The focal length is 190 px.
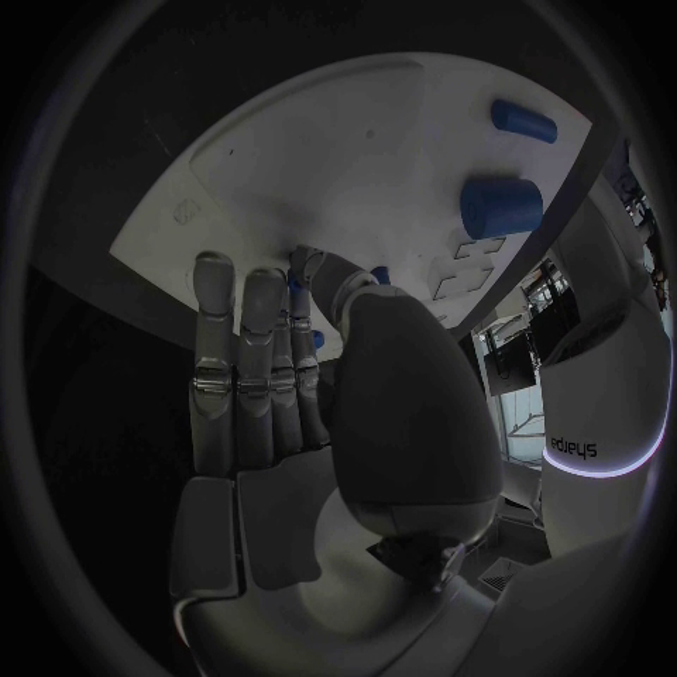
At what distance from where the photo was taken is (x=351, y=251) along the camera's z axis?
0.13 m

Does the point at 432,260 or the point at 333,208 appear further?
the point at 432,260

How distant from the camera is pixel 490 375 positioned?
4.276 feet

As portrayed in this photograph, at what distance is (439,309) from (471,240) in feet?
0.44

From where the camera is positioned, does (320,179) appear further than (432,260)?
No

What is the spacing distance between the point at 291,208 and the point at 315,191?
15 millimetres

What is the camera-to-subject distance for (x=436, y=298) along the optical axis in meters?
0.20

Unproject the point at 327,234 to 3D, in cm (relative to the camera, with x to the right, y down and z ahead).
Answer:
(-0.3, -5.2, 11.4)

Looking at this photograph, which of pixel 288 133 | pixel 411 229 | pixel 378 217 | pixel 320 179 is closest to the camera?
pixel 288 133

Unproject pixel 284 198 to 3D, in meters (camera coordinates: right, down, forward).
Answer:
(-0.025, -0.058, 0.087)

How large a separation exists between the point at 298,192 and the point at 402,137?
0.06 metres

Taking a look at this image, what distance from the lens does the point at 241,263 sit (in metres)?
0.14

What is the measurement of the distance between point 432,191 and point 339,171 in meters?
0.07

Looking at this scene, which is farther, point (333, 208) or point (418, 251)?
point (418, 251)

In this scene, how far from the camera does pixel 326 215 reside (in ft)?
0.33

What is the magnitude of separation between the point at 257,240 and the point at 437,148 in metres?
0.12

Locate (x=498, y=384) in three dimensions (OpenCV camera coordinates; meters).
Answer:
(1.351, 0.306, 1.198)

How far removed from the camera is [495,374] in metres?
1.24

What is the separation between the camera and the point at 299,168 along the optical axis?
75 mm

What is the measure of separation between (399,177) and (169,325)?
0.27 metres

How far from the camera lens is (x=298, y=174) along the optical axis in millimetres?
77

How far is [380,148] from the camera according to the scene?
7.3 cm

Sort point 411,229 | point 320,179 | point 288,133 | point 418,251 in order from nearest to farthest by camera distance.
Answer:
point 288,133 → point 320,179 → point 411,229 → point 418,251
